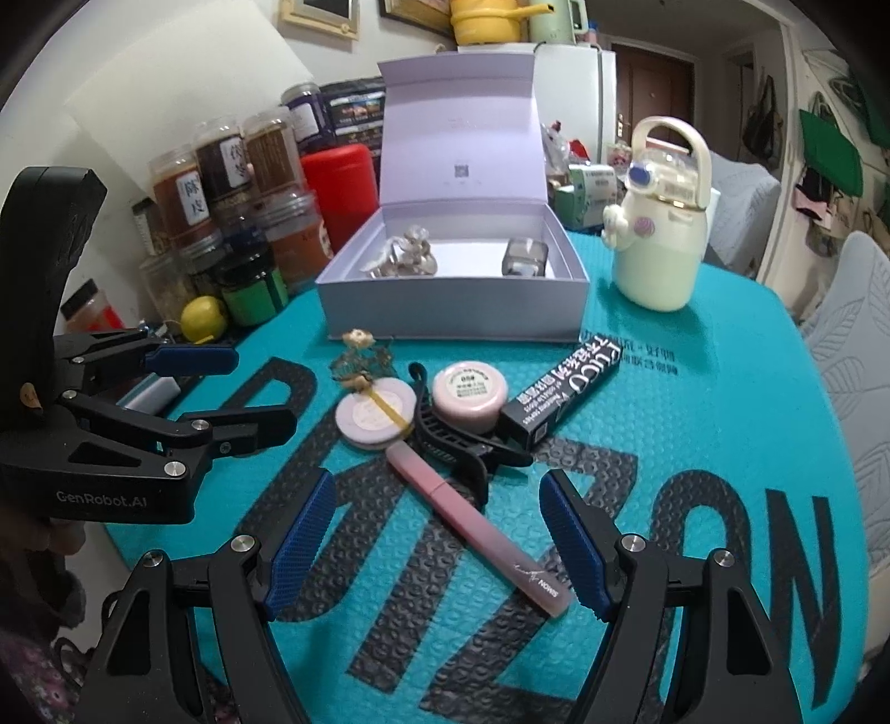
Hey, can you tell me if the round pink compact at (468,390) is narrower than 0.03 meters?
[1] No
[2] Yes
1
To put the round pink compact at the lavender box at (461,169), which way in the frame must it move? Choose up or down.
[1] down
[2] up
2
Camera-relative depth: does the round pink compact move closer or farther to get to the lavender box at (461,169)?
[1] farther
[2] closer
1
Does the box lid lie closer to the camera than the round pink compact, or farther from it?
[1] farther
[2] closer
1
